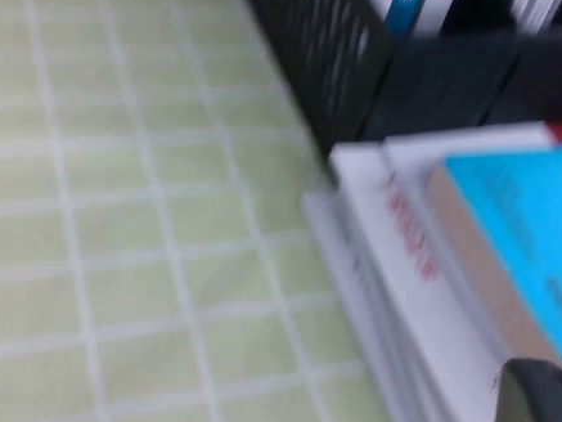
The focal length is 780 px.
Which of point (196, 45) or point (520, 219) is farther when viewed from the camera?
point (196, 45)

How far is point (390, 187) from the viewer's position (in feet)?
1.431

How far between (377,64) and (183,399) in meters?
0.198

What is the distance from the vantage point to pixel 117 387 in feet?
1.146

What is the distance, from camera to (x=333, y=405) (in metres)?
0.369

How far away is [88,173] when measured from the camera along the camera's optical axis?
0.432 meters

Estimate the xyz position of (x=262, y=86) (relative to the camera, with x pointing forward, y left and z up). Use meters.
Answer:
(0.516, 0.012, 0.082)

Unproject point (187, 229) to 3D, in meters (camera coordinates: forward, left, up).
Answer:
(0.421, 0.051, -0.010)

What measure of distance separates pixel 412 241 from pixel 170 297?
0.129 meters

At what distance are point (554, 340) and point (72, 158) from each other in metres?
0.267

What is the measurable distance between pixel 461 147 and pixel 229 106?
0.145 m

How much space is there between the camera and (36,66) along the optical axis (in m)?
0.482

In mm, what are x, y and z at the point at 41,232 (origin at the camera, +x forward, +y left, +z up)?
(398, 122, -11)

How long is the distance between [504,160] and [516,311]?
0.096 meters

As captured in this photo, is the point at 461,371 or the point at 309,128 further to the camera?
the point at 309,128

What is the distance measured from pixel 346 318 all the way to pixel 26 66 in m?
0.251

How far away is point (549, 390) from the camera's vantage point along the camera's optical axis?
0.102 meters

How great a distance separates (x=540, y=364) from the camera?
0.362 ft

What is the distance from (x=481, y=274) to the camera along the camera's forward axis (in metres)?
0.388

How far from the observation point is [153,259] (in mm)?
403

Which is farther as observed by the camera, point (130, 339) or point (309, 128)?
point (309, 128)
